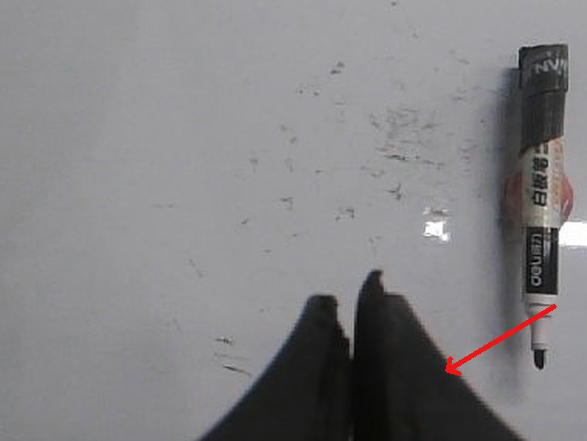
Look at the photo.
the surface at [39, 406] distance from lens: 37.4 cm
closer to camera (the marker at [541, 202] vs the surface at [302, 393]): the surface at [302, 393]
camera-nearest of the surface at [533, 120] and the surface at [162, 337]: the surface at [533, 120]
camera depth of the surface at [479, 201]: 34.6 cm
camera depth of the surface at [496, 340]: 34.9 cm
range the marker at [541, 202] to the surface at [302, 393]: 24.9 cm
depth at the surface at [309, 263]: 35.7 cm
